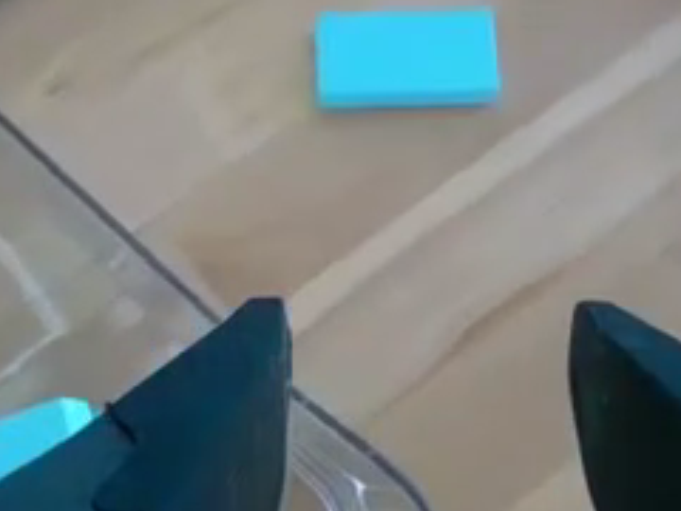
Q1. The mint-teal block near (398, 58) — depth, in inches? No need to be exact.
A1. ~12 in

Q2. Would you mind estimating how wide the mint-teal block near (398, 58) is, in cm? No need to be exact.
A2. ~3 cm

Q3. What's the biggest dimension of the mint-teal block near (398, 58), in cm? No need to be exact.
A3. ~6 cm

